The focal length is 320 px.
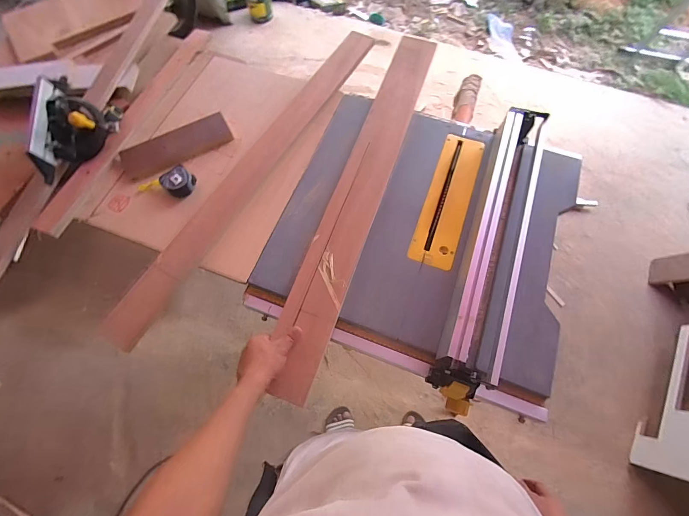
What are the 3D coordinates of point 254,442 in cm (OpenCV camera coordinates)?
(-34.9, 71.8, 125.0)

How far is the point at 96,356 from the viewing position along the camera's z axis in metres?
1.371

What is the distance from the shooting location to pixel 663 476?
4.112ft

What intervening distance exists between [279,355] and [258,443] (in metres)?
0.911

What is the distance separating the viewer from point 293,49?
2.331 metres

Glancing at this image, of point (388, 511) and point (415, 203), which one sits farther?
point (415, 203)

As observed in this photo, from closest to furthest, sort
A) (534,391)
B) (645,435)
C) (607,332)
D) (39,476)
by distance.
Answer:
(534,391) < (39,476) < (645,435) < (607,332)

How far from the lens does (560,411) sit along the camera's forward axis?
1335 millimetres

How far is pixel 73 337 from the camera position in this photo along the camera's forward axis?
1.426 metres

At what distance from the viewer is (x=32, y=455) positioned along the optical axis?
3.833 feet

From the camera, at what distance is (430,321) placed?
2.068 ft

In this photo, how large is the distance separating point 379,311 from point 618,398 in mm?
1418

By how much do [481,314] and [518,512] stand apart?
405 millimetres

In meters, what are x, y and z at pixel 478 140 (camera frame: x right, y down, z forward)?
(0.335, -0.293, 0.804)

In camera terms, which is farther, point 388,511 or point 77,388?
point 77,388

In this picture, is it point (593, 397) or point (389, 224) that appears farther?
point (593, 397)

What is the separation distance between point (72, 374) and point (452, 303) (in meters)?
1.576

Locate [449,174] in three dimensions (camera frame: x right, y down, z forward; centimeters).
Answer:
(24.7, -19.7, 75.6)

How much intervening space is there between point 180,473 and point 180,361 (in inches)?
47.10

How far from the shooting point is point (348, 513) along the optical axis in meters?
0.217

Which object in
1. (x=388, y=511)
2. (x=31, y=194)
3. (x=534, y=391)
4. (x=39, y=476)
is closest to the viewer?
(x=388, y=511)

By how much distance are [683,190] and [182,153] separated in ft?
8.818

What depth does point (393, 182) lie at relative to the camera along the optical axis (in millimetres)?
735
